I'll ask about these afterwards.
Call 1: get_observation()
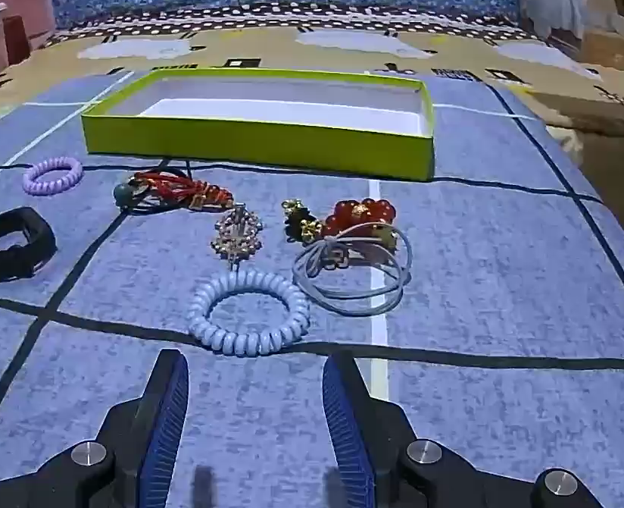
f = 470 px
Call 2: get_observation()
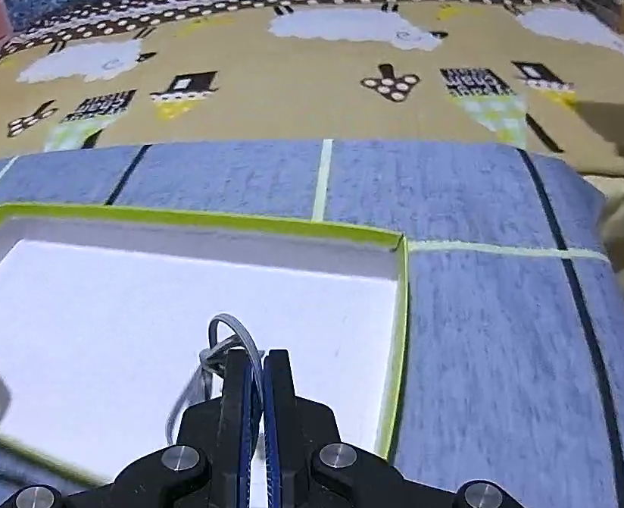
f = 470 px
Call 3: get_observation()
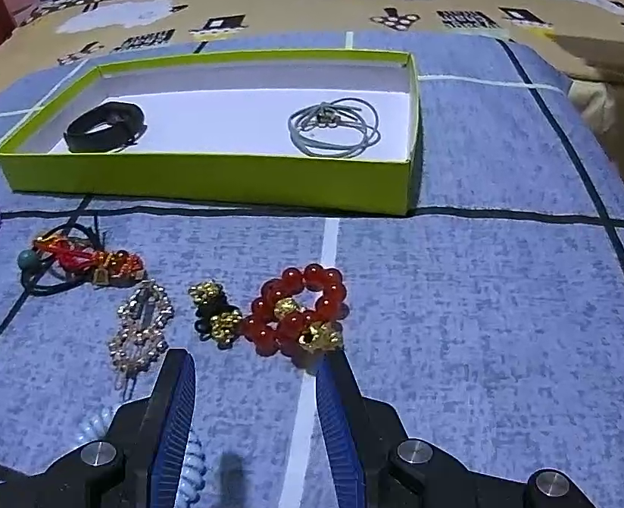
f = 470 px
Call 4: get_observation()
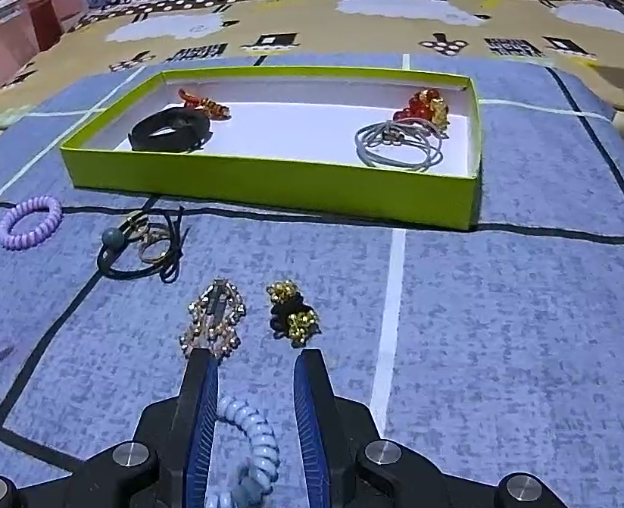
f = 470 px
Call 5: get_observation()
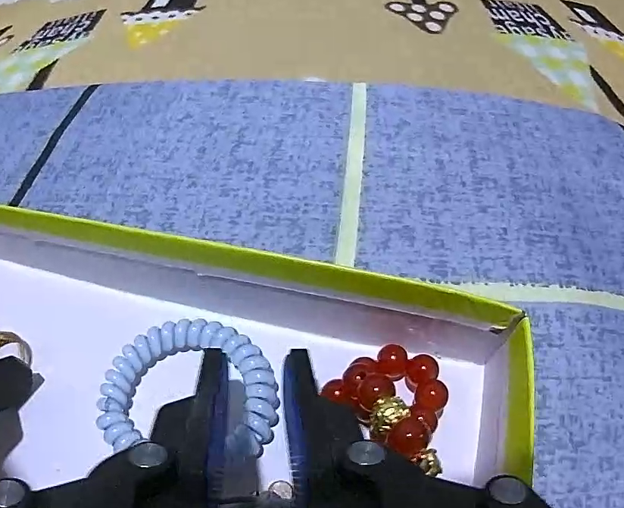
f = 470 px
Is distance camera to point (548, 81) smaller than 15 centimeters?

No.

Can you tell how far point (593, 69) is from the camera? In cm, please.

Around 38.1 centimeters.

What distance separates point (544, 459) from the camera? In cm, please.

Around 11.9 centimeters.

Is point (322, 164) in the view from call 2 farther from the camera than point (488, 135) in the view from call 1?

No.

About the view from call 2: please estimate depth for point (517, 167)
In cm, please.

Around 32.3 centimeters.

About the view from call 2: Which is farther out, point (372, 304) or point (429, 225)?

Point (429, 225).

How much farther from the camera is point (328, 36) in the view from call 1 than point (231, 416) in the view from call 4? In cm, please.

93.6 centimeters.

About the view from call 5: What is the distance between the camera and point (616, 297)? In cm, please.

Around 15.2 centimeters.

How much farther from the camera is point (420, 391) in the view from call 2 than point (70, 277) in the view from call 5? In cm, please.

4.1 centimeters.

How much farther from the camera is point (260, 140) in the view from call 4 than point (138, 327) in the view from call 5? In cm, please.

18.5 centimeters.

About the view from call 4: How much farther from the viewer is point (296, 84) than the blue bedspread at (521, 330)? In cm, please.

Around 18.2 centimeters.

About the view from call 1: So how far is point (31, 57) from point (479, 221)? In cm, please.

Around 130.0 centimeters.

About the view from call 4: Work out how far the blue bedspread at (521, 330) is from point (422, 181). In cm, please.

Around 8.9 centimeters.

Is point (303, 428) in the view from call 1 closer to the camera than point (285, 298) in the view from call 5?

No.

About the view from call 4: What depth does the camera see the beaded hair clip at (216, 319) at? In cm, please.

Around 20.9 centimeters.

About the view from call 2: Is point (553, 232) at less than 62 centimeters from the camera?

Yes.

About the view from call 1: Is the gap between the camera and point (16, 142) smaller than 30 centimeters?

No.

